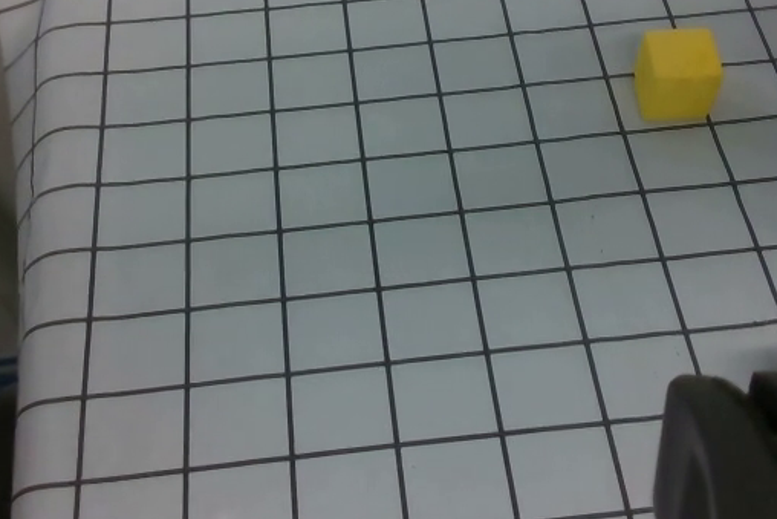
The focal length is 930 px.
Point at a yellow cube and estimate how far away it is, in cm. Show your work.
Pixel: (679, 72)
Edges: (676, 30), (680, 122)
Span in the image = √((680 − 676)² + (122 − 30)²) = 92 px
True span ≈ 5.5 cm
Distance from the camera = focal length × true span ÷ span in the image = 930 × 5.5 ÷ 92 = 55.6 cm
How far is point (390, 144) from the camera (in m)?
0.56
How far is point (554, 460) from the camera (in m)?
0.45
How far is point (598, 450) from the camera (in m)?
0.45
